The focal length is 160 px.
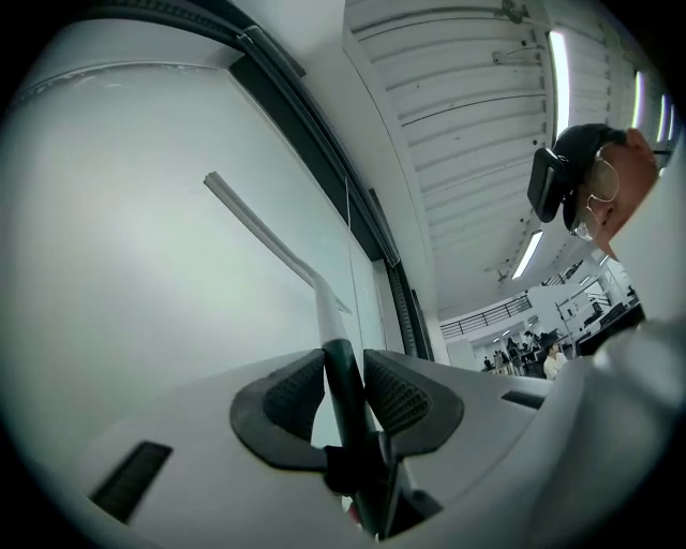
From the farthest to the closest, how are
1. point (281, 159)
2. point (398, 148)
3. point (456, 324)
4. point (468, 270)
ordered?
point (456, 324)
point (468, 270)
point (398, 148)
point (281, 159)

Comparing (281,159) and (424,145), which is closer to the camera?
(281,159)

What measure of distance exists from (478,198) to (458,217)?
32.0cm

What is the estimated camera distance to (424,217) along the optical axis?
4.724 ft

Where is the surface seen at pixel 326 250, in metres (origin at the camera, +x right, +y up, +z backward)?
(-0.037, 0.048, -0.341)

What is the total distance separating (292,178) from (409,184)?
3.970 ft

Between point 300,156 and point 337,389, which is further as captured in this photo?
point 300,156

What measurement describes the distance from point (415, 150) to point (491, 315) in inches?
211.70

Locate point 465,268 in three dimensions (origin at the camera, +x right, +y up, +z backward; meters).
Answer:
(2.054, 0.071, -2.349)

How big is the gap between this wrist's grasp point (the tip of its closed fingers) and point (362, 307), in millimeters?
316

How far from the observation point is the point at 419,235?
156.1 cm

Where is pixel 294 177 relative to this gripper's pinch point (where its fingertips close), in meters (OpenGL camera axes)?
(-0.112, 0.254, -0.193)

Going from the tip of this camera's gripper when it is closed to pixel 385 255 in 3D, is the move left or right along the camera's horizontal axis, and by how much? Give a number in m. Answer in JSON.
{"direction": "right", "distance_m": 0.153}

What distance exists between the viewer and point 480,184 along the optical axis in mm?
1285

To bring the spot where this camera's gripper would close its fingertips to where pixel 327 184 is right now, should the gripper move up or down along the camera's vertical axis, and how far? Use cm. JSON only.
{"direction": "up", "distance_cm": 29.5}

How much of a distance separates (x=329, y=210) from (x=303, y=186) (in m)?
0.108

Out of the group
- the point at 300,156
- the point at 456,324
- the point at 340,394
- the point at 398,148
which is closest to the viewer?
the point at 340,394

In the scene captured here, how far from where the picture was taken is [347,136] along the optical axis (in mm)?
854

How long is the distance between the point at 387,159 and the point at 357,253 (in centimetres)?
91.7

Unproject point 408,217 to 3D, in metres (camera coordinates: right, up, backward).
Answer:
(0.594, 0.510, -1.375)

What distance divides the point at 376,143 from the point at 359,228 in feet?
2.720

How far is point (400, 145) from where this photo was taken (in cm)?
93.0

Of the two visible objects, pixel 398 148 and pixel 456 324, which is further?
pixel 456 324

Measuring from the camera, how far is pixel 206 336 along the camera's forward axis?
101mm

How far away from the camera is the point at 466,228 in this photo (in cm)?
175.1

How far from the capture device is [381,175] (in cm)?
107.3

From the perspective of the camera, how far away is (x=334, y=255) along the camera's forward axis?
0.368m
